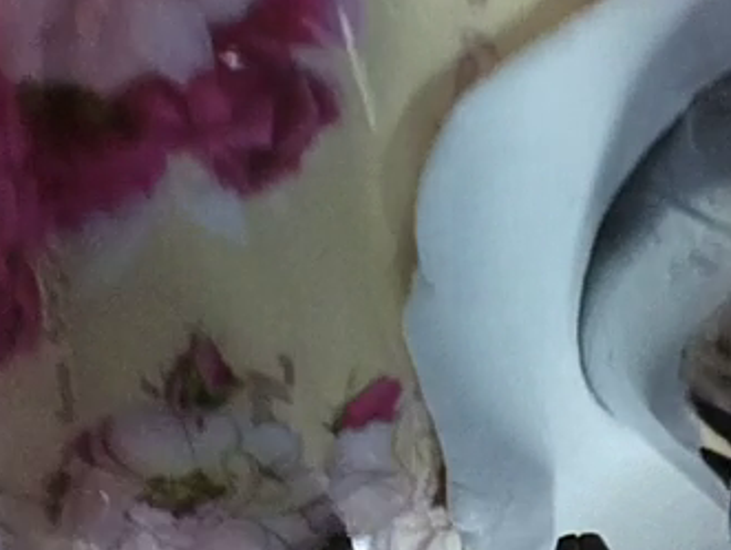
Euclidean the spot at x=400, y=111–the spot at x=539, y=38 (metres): 0.017
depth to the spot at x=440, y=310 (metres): 0.084
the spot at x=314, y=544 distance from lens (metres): 0.097
